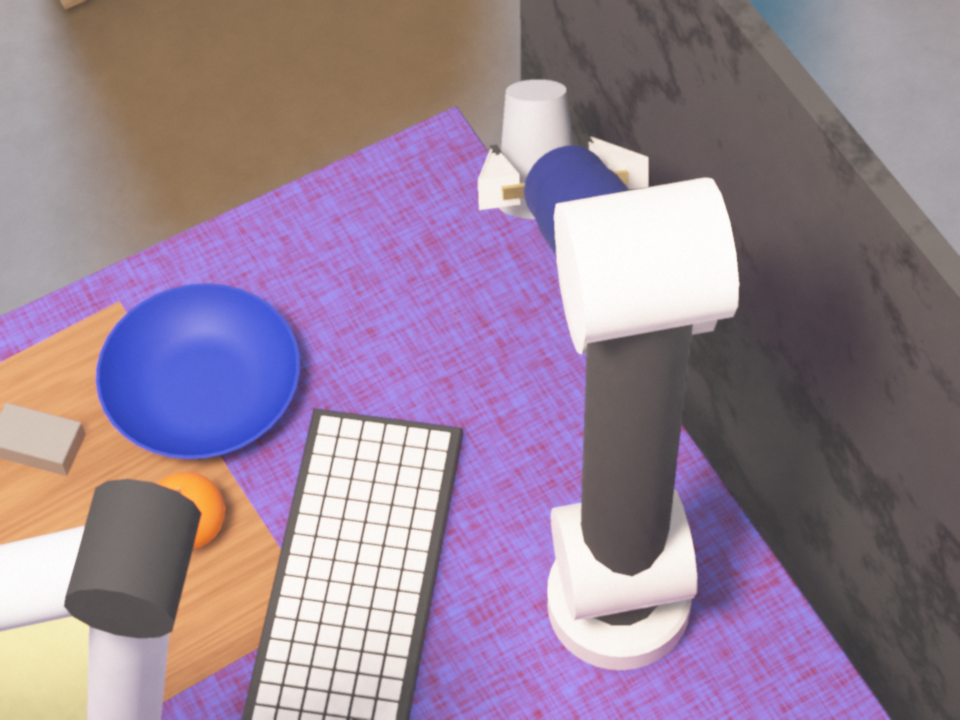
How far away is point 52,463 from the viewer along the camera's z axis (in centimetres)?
182.9

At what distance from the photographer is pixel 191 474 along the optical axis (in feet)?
5.852

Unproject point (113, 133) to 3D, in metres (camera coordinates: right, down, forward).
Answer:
(-0.519, -0.321, 3.076)

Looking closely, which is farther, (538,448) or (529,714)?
(538,448)

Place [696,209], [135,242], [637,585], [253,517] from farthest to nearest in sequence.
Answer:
1. [135,242]
2. [253,517]
3. [637,585]
4. [696,209]

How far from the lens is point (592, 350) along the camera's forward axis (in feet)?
4.630

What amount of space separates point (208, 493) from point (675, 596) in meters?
0.393

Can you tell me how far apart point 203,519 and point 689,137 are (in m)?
0.502

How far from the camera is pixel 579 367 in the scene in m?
1.891

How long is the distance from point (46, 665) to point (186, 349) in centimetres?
31.1

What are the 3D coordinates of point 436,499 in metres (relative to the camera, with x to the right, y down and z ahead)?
(-0.036, 0.116, 1.808)

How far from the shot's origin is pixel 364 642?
1.746 metres

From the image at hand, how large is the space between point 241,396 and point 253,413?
22mm

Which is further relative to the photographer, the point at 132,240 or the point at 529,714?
the point at 132,240

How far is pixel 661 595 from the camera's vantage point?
1.665 meters

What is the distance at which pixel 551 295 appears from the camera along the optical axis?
1.930m

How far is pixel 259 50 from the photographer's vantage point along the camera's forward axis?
3.149m

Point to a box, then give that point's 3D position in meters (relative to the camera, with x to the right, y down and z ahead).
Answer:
(39, 439), at (-0.372, 0.067, 1.836)
